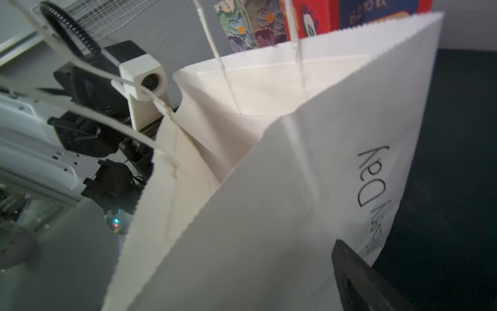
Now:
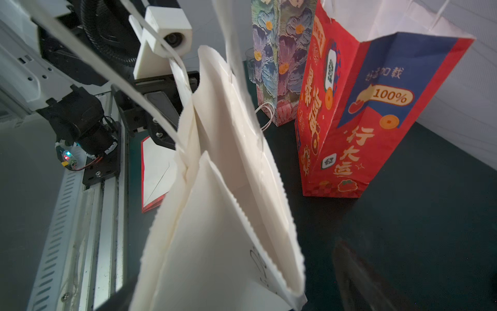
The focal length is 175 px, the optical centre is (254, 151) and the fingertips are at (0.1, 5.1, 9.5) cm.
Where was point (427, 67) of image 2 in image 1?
out of view
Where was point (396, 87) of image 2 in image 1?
[387, 15]
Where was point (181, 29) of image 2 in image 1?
[152, 70]
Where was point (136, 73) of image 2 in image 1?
[135, 126]
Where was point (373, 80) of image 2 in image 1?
[359, 21]
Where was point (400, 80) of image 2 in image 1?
[388, 7]
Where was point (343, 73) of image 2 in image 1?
[324, 28]
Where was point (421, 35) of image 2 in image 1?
out of view
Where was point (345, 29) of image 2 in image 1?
out of view
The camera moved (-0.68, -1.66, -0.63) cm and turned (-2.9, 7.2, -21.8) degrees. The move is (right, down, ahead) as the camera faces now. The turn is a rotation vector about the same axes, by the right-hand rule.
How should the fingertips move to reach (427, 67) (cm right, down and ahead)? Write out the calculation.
Same point in image 1: out of view, so can't triangulate
Depth by eye ≈ 17.7 cm
Right of the camera ≈ 17.5 cm
Down from the camera ≈ -7.9 cm
From the fingertips = (right, down, depth) - fingertips = (17.5, -7.9, 17.7) - (0.1, 5.1, 9.5) = (17.4, -13.0, 8.2) cm
Would the fingertips close on that exact spot? no
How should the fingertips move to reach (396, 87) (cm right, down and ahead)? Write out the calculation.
Same point in image 1: (387, 15)
Lens distortion: small, but non-square pixels can throw off triangulation
Depth by eye ≈ 19.6 cm
Right of the camera ≈ 15.9 cm
Down from the camera ≈ -6.7 cm
From the fingertips = (right, down, depth) - fingertips = (15.9, -6.7, 19.6) - (0.1, 5.1, 9.5) = (15.8, -11.8, 10.1) cm
Would the fingertips close on that exact spot? no
